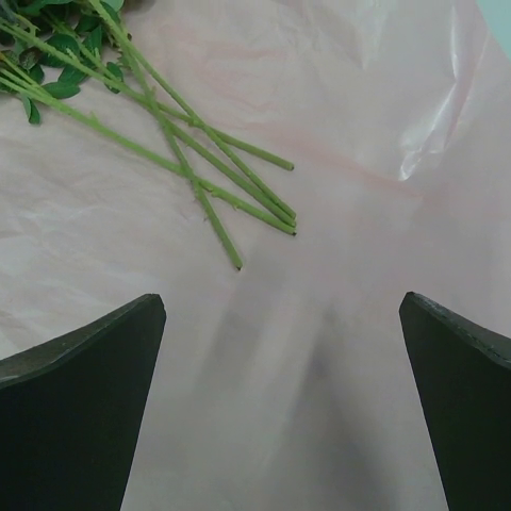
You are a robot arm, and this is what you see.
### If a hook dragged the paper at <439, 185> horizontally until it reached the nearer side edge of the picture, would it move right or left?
right

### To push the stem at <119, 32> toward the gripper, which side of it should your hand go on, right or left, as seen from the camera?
left

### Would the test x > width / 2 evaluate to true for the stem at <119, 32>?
no

